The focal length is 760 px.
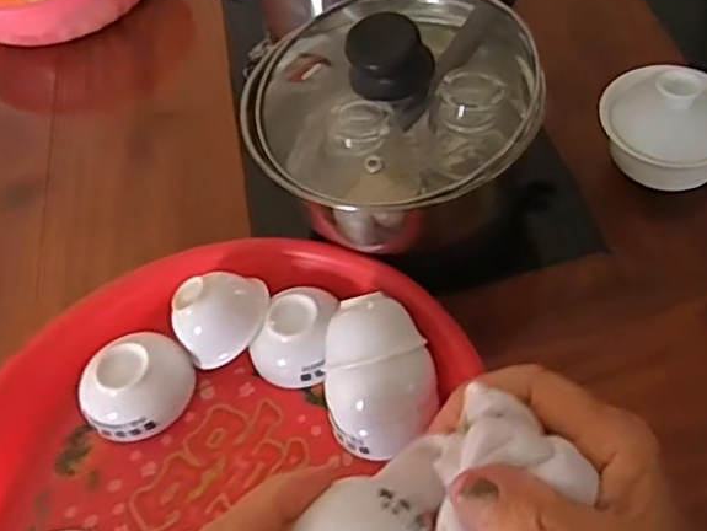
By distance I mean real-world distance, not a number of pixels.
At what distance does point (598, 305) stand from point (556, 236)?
9.14 inches

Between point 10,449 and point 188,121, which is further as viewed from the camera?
point 188,121

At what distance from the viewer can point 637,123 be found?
41.7cm

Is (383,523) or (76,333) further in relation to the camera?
(76,333)

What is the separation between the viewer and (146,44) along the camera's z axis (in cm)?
61.2

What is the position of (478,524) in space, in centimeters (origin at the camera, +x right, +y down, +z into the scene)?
(4.1, 8.2, 24.6)

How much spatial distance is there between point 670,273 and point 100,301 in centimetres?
31.0

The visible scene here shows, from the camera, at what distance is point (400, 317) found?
389mm

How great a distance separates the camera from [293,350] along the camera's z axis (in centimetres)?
40.4

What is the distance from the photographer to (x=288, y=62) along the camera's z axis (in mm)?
463

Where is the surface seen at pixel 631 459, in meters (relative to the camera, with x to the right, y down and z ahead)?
(0.095, 0.066, 0.255)

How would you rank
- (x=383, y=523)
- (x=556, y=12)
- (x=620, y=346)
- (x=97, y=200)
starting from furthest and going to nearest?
(x=556, y=12)
(x=97, y=200)
(x=620, y=346)
(x=383, y=523)

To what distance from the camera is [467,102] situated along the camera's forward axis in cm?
39.7

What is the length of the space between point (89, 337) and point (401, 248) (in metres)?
0.17

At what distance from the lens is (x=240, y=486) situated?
389mm

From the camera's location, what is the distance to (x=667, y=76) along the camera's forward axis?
1.331 feet

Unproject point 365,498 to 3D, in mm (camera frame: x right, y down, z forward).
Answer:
(6, 78, 267)

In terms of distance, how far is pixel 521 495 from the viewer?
0.795 ft

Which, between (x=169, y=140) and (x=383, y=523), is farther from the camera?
(x=169, y=140)

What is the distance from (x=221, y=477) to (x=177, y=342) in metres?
0.07

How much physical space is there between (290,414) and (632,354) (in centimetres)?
17.9

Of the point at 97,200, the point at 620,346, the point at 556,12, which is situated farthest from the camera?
the point at 556,12

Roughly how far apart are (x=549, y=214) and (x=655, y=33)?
178 mm
